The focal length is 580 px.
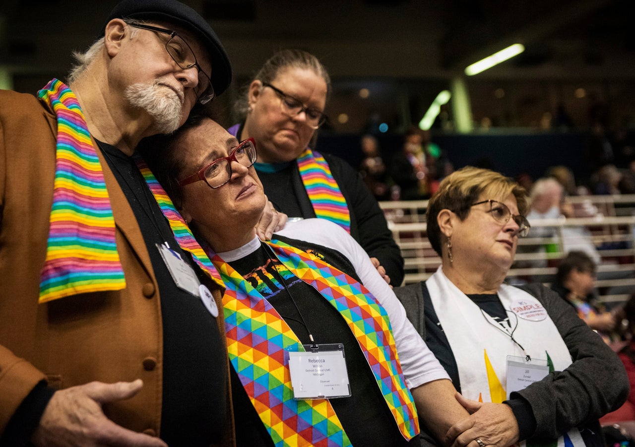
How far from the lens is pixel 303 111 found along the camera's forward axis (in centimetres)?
240

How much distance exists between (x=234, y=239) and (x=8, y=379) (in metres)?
0.78

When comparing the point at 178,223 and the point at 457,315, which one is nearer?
the point at 178,223

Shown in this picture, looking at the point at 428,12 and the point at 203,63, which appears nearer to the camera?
the point at 203,63

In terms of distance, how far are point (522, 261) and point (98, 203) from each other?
18.0 ft

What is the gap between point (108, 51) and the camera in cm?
161

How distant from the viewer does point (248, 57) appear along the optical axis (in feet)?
33.7

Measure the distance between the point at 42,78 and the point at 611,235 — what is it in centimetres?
874

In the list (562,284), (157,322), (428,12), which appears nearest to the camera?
(157,322)

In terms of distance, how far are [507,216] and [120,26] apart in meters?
1.55

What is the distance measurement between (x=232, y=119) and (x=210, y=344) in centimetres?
177

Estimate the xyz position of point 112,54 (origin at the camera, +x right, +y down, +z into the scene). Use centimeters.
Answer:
(-57, -47, 161)

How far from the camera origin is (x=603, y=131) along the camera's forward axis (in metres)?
11.1

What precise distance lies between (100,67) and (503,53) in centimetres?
943

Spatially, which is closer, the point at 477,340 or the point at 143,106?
the point at 143,106

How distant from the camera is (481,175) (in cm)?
239

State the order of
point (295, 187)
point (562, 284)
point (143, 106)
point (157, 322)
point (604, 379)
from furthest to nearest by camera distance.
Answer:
point (562, 284)
point (295, 187)
point (604, 379)
point (143, 106)
point (157, 322)

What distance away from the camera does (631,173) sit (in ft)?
28.3

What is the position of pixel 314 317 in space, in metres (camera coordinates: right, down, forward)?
(-0.01, 0.27, 1.67)

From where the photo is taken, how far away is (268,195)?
2.31 meters

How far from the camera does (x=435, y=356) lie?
2041mm

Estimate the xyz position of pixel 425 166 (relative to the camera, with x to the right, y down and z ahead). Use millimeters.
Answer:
(1441, -755, 7727)

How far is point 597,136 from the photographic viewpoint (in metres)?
10.0
